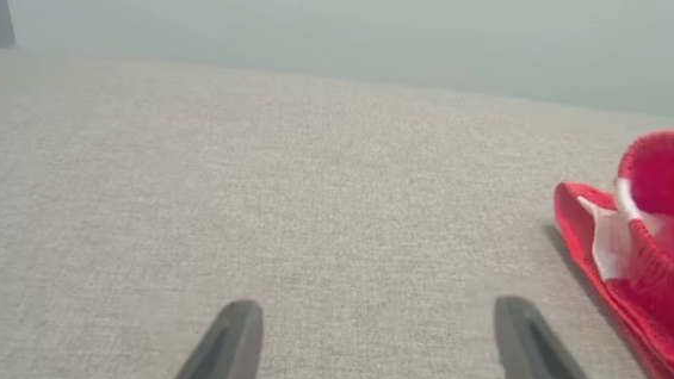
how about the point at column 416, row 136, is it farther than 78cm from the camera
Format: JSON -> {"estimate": false}
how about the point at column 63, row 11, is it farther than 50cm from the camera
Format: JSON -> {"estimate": true}
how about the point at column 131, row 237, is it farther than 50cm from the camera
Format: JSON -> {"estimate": false}
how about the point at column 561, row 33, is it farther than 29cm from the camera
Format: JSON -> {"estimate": true}
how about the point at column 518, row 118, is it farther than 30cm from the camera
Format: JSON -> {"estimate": true}
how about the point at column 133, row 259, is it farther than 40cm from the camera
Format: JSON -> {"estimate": false}
